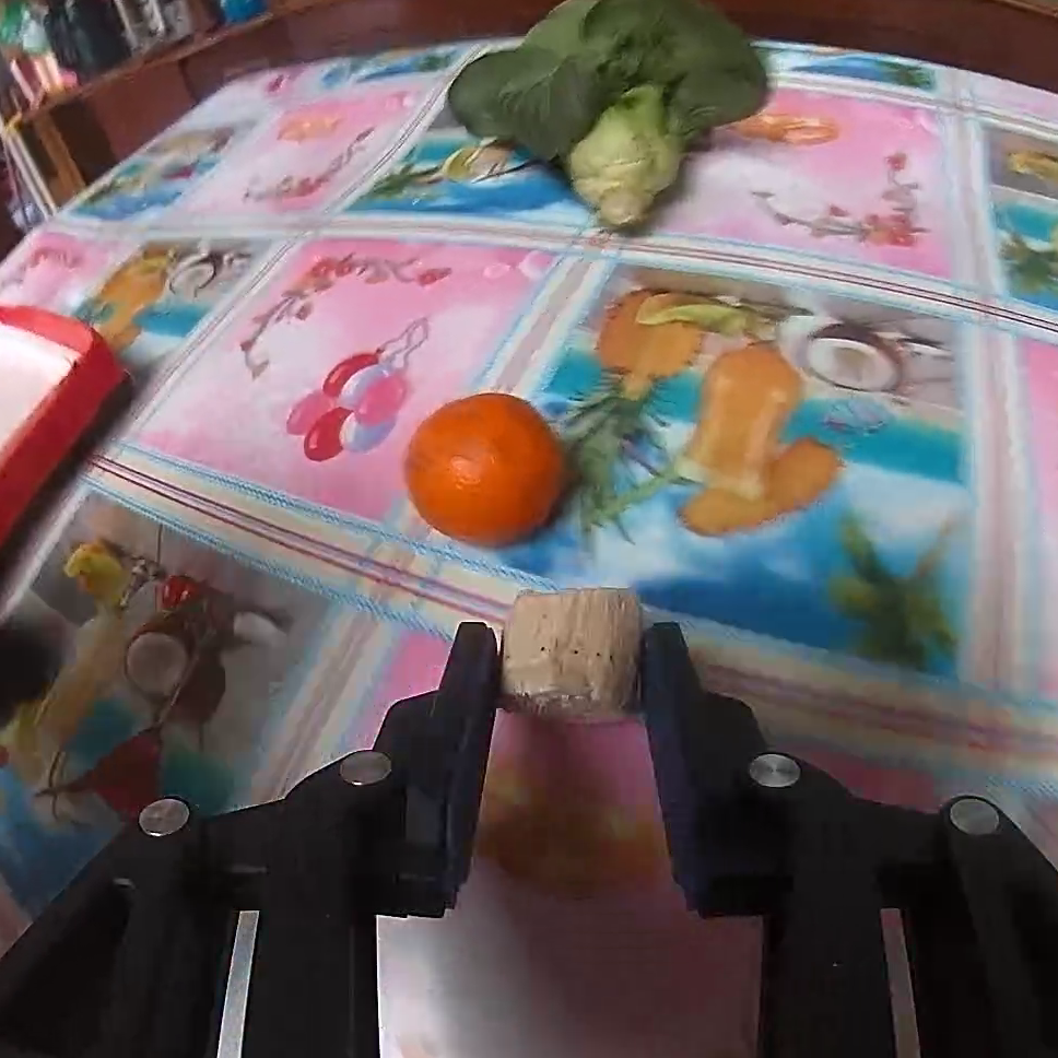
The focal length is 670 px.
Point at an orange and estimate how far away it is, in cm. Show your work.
Location: (485, 468)
Edge pixels: (420, 516), (550, 426)
Span in the image = √((550 - 420)² + (516 - 426)²) = 158 px
True span ≈ 3.6 cm
Depth = focal length × true span / span in the image = 670 × 3.6 / 158 = 15.3 cm
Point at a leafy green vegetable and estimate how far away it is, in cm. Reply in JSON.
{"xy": [621, 78], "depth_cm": 22.3}
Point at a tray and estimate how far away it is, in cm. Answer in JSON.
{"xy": [62, 403], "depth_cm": 19.2}
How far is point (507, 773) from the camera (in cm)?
12.6
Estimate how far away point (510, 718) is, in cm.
13.3
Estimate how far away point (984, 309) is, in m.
0.192
